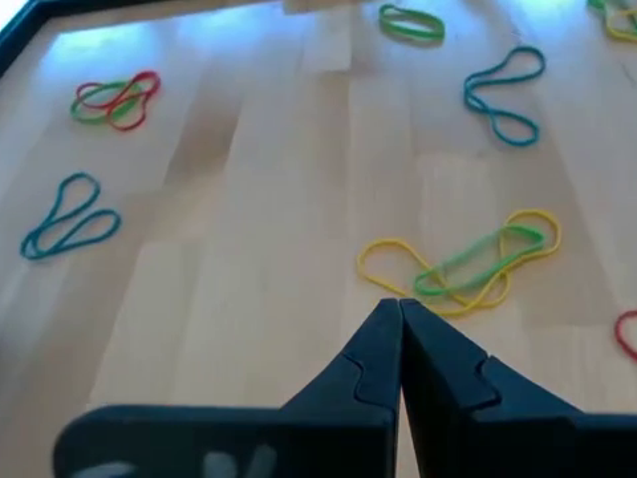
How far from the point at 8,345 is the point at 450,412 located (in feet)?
0.97

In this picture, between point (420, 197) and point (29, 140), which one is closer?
point (420, 197)

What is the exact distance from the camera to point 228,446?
36 millimetres

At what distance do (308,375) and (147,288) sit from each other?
0.398ft

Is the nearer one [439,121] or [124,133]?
[439,121]

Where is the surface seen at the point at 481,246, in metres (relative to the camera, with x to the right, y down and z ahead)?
(0.095, 0.004, 0.244)

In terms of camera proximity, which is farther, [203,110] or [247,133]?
[203,110]

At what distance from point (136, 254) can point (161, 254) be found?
0.02m

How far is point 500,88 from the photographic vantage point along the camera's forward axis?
1.053 ft

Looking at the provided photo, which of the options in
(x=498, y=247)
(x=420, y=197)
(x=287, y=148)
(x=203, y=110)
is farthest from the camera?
(x=203, y=110)

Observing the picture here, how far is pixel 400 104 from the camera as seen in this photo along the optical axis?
332mm

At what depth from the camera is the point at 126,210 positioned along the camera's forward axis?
321 mm

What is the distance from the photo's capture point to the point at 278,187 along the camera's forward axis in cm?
30.4

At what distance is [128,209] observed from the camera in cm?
32.2

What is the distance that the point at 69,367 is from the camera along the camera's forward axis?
0.25 m

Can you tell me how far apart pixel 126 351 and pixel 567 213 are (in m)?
0.27

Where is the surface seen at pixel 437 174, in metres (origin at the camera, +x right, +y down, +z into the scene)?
(0.079, -0.043, 0.283)

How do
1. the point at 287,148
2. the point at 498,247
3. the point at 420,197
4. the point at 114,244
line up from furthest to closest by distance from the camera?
the point at 287,148, the point at 114,244, the point at 420,197, the point at 498,247

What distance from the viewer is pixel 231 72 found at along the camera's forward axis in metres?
0.41

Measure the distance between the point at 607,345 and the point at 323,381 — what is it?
0.640ft

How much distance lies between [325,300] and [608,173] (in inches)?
7.56

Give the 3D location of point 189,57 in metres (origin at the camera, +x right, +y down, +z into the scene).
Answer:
(-0.128, -0.180, 0.435)

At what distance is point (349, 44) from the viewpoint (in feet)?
1.30
